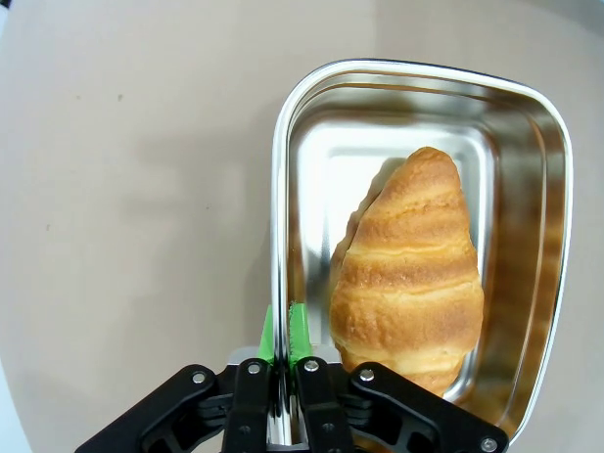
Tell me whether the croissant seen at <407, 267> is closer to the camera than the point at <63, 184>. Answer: yep
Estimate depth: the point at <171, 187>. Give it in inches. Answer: 7.1 in
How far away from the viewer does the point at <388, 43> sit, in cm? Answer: 17.3 cm
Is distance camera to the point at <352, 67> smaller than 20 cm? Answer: yep
